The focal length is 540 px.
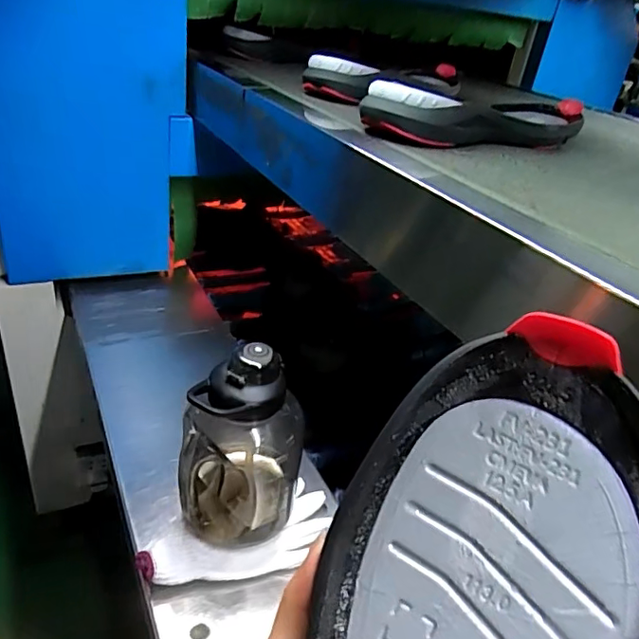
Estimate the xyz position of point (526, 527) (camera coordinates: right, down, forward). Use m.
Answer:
(0.076, 0.077, 0.200)

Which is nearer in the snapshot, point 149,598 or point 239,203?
point 149,598

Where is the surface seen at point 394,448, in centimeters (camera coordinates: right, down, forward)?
(3.0, 5.1, 21.5)

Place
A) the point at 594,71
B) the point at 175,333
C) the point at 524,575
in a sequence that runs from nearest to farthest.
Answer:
the point at 524,575 → the point at 175,333 → the point at 594,71

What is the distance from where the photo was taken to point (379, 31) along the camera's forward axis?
3.288 feet

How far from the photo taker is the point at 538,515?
0.200 metres

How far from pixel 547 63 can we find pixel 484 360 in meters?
1.182

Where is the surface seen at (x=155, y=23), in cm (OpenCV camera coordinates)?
(-25.1, -45.4, 83.1)

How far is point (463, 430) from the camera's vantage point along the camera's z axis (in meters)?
0.214

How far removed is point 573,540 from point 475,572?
0.036 meters

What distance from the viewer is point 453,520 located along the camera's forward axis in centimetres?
20.8

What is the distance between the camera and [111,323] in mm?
930

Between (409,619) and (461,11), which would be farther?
(461,11)

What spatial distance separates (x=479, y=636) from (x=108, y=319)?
868 mm

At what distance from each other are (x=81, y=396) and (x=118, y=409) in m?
0.395

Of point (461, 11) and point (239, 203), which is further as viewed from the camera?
point (239, 203)

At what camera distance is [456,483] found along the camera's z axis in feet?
0.691

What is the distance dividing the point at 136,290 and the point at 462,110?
0.698m

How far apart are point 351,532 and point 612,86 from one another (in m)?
1.380

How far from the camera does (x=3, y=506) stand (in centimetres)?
128.0

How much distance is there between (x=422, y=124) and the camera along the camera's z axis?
54.2cm

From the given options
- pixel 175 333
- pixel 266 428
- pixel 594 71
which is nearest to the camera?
pixel 266 428

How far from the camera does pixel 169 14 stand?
2.744 feet
